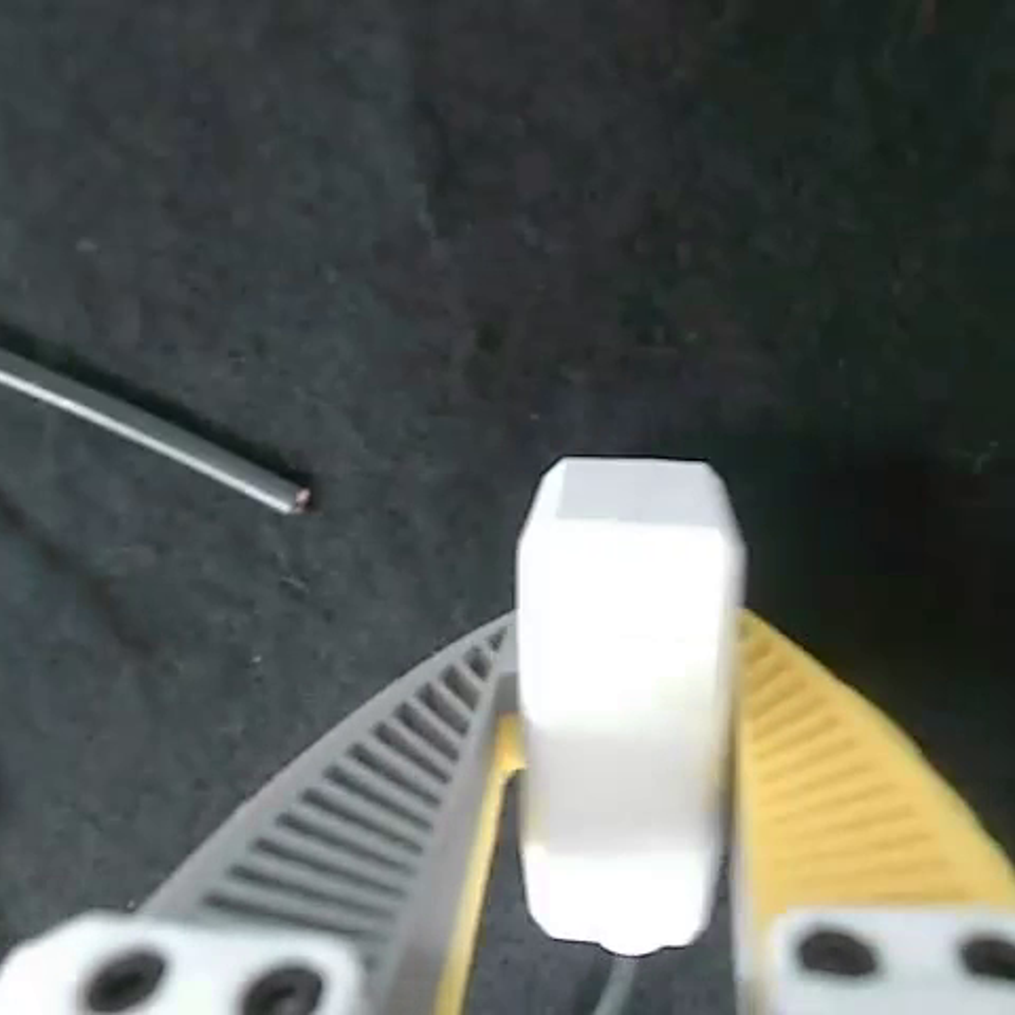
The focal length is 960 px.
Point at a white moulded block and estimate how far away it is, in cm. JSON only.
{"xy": [629, 544], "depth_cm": 9.7}
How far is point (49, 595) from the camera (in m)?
0.160
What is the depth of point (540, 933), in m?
0.143
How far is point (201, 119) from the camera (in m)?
0.142
